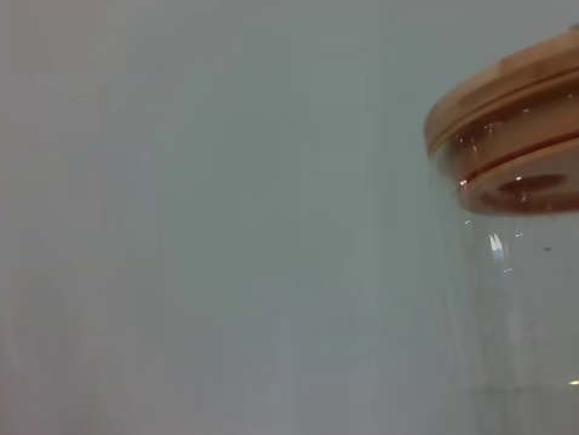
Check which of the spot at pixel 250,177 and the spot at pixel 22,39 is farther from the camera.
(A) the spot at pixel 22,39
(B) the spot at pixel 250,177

A

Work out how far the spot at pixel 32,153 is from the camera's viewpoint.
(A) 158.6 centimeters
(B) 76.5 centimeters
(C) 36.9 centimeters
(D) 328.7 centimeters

B

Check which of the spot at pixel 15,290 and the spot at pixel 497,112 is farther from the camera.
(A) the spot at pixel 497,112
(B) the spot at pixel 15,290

B

